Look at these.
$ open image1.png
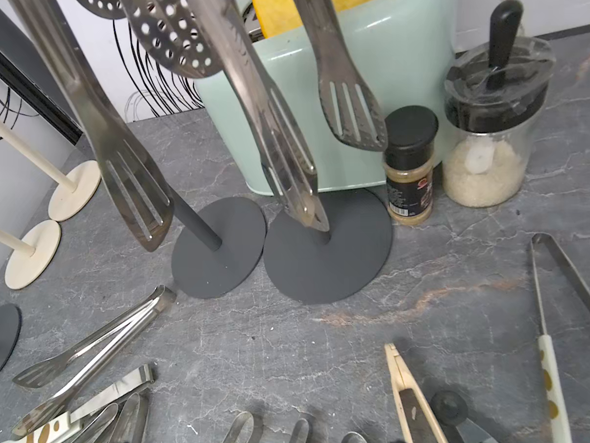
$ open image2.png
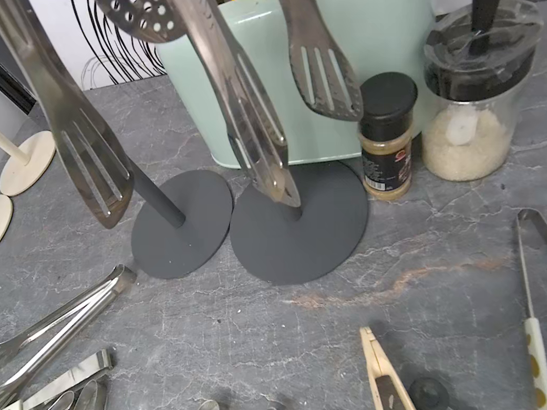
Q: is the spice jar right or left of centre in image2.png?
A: Right
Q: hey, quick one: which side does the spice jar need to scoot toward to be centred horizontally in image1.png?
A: Left
